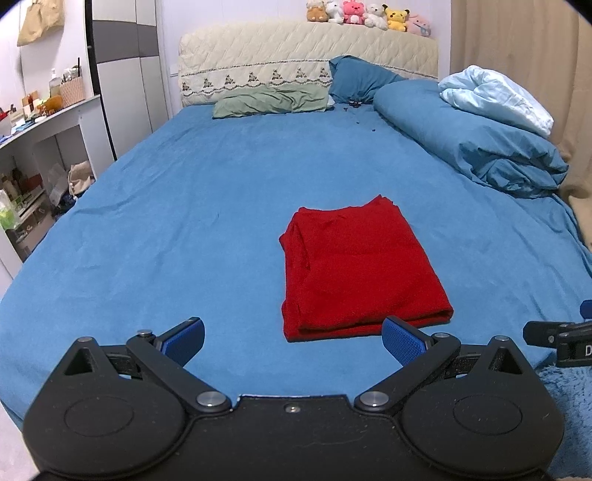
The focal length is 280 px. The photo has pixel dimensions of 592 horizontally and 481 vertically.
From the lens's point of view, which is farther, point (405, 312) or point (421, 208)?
point (421, 208)

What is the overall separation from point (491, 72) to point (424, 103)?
1.000ft

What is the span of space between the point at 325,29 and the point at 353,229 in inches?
66.68

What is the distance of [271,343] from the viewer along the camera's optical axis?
0.324 metres

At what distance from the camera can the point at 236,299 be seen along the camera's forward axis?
379mm

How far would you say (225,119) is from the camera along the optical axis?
49.14 inches

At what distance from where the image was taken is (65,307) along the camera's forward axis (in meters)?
0.355

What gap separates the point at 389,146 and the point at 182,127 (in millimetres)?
943

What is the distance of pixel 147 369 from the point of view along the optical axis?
72mm

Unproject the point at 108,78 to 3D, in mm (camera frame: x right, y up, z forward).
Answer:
(-950, 925, 956)

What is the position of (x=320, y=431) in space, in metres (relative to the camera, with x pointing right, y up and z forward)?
(0.006, -0.039, 0.052)

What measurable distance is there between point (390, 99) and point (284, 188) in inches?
33.52

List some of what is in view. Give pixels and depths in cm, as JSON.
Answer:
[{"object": "pale blue crumpled cloth", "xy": [496, 98], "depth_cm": 56.4}, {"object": "cream quilted headboard", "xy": [307, 48], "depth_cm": 139.6}, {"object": "sage green pillow", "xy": [269, 101], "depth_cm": 127.9}, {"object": "bunched blue duvet", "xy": [470, 137], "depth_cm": 61.2}, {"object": "folded red knit garment", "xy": [354, 266], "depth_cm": 38.1}]

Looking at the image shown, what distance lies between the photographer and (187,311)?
36.3cm

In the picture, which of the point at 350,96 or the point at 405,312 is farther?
the point at 350,96

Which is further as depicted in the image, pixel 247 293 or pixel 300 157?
pixel 300 157

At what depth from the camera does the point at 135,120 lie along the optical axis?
129.1 cm

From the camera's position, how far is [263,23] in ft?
4.273
